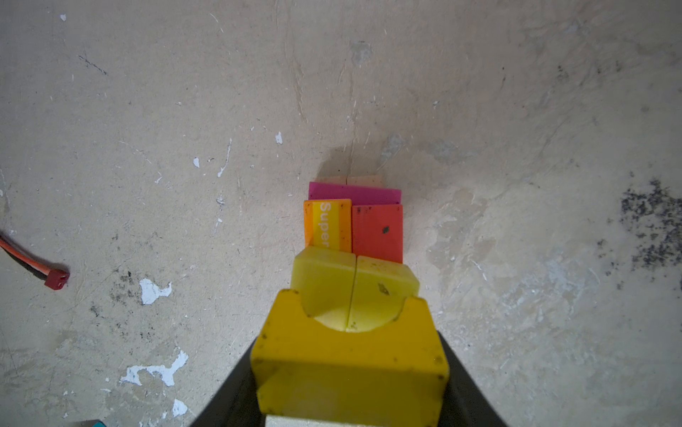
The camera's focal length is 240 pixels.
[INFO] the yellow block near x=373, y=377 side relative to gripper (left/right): right
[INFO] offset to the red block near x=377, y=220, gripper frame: right 2.3 centimeters, up 2.1 centimeters and forward 6.0 centimeters
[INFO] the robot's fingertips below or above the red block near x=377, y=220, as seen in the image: below
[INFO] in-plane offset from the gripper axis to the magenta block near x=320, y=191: left 1.1 centimeters and up 2.9 centimeters
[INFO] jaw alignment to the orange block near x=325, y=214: left 0.7 centimeters and up 2.3 centimeters
